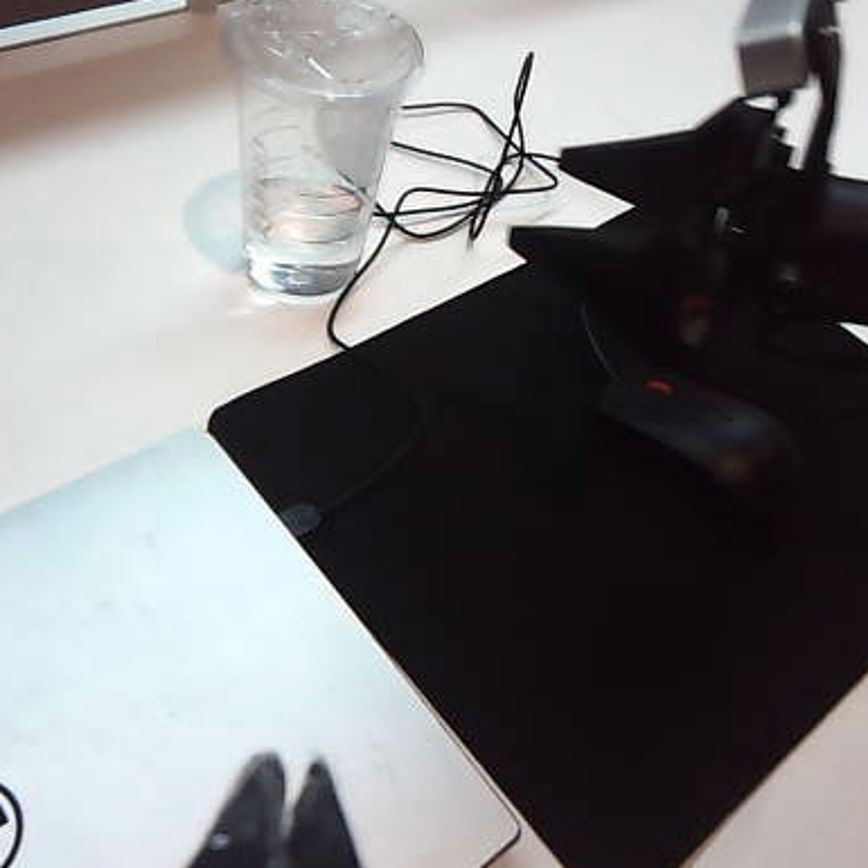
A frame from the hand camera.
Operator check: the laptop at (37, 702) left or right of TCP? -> Left.
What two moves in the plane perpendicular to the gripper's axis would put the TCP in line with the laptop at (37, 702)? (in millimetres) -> Left: 126mm / down: 212mm.
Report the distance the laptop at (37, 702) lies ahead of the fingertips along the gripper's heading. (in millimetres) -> Around 216mm.
